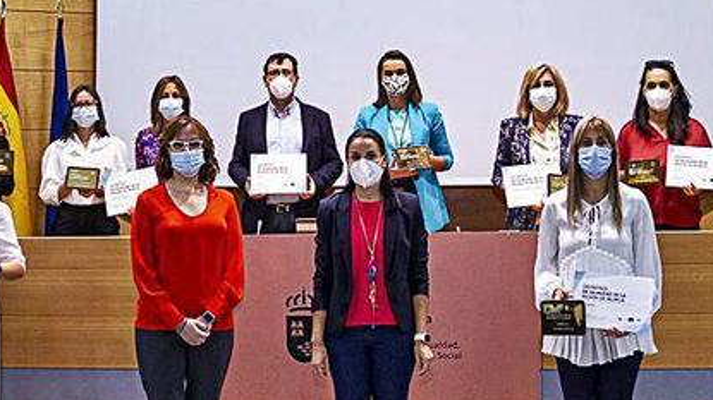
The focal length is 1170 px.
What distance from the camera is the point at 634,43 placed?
6.35 metres

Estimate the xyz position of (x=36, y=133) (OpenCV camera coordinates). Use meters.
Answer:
(-1.89, -0.39, 6.90)

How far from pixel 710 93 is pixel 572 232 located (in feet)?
8.91

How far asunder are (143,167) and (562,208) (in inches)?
97.5

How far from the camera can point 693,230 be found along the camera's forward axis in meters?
5.07

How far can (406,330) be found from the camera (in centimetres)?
407

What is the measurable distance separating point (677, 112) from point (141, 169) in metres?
2.53

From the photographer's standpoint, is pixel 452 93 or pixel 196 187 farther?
pixel 452 93

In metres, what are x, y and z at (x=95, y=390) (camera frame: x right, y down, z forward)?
(-1.14, 0.83, 5.10)

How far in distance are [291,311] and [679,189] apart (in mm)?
1772

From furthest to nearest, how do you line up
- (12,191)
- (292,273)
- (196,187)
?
(12,191) > (292,273) > (196,187)

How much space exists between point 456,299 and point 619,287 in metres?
1.22

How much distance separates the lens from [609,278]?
12.5ft

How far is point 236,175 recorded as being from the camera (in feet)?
17.4

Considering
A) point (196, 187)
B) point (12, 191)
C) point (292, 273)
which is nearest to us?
point (196, 187)

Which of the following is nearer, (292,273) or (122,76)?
(292,273)

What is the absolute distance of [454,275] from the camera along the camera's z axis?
4928 millimetres

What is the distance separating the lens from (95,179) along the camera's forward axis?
522cm

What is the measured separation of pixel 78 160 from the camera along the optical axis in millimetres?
5648

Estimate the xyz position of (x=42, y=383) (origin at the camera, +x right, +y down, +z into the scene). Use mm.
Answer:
(-1385, 810, 5132)

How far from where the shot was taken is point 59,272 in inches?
201

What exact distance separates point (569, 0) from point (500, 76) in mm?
555

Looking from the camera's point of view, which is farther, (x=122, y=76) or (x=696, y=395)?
(x=122, y=76)
